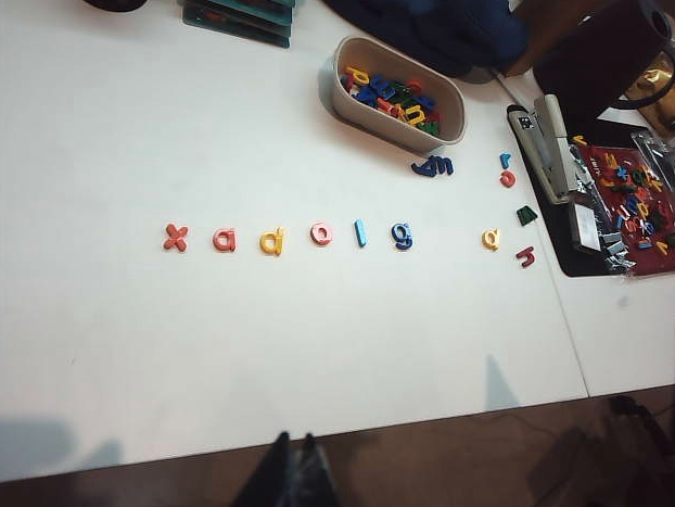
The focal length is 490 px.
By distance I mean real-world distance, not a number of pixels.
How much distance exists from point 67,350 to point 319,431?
22.6 cm

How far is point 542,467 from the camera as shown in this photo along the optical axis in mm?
1424

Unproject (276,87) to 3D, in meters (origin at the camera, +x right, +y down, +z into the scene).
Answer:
(-0.074, -0.200, 0.597)

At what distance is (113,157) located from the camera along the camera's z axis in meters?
0.479

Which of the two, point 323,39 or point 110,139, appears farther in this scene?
point 323,39

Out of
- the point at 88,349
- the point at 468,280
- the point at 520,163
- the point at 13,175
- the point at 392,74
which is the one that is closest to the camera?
the point at 88,349

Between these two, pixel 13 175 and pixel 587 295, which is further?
pixel 587 295

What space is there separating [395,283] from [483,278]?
0.428ft

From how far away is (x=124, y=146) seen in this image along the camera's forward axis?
0.488 meters

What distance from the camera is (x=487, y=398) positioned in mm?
549

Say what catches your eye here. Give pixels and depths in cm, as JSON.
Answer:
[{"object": "white table", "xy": [117, 123], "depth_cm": 49.4}]

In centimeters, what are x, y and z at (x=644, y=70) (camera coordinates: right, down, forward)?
(48.8, -29.2, 78.2)

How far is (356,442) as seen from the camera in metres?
1.233

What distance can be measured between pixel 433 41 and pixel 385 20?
7.3 centimetres

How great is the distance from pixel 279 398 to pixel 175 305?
12.8 cm

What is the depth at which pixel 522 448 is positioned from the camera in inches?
56.03

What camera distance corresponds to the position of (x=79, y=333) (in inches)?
16.12

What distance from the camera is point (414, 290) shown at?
56.5cm
